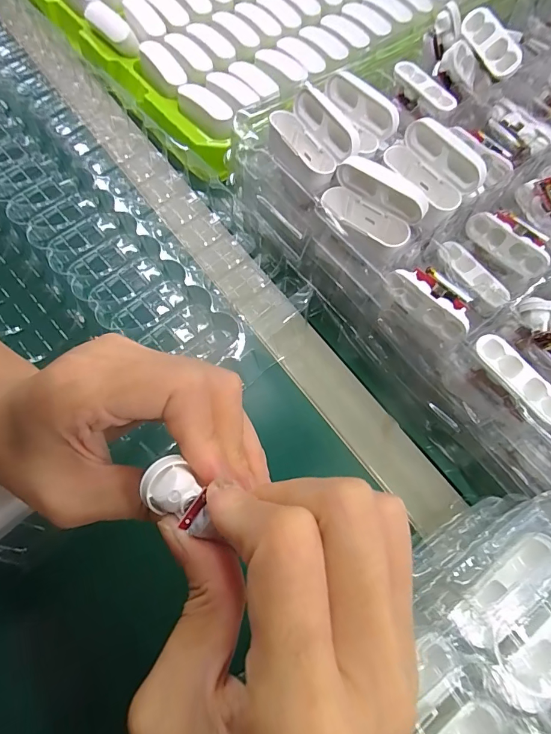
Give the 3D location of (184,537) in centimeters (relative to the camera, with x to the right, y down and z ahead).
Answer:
(-2.9, 5.5, 13.0)

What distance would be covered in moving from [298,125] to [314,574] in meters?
0.299

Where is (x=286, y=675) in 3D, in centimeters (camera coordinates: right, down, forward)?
(0.2, 6.5, 8.4)

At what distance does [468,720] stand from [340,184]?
304mm

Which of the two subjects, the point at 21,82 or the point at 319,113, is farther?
the point at 21,82

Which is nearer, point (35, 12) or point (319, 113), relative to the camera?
point (319, 113)

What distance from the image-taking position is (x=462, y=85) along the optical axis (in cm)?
32.2

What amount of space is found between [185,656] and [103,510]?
0.062 meters

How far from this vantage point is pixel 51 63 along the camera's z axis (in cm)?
42.3

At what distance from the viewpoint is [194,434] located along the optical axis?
0.456 feet

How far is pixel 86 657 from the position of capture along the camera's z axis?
0.890 feet

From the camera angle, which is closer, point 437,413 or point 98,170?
point 437,413

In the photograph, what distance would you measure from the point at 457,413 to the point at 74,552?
0.296 meters

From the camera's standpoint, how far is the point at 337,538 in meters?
0.098

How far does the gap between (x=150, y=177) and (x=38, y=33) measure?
0.233 metres

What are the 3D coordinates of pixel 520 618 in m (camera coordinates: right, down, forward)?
(0.117, 0.120, 0.191)

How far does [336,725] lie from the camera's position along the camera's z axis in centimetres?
8.2

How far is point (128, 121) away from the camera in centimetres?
39.7

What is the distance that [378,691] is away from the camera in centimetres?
9.0

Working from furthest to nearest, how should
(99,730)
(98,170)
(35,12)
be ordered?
(35,12) > (98,170) > (99,730)

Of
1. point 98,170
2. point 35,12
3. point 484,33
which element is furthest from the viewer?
point 35,12

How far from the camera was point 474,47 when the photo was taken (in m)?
0.314

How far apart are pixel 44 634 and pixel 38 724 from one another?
0.155 ft
